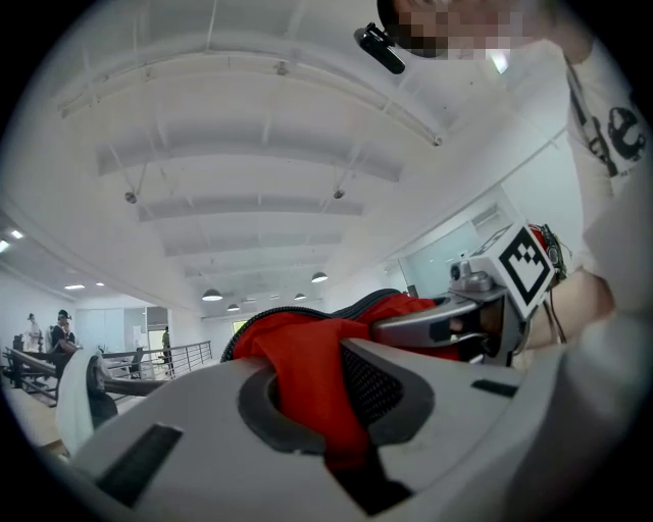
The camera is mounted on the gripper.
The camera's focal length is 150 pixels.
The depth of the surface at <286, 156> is 209 cm.
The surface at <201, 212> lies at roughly 265 cm from the camera.
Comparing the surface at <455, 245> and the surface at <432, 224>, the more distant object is the surface at <455, 245>.
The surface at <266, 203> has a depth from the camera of 327 cm.
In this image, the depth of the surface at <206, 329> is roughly 576 cm.
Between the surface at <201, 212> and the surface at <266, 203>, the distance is 145 cm.
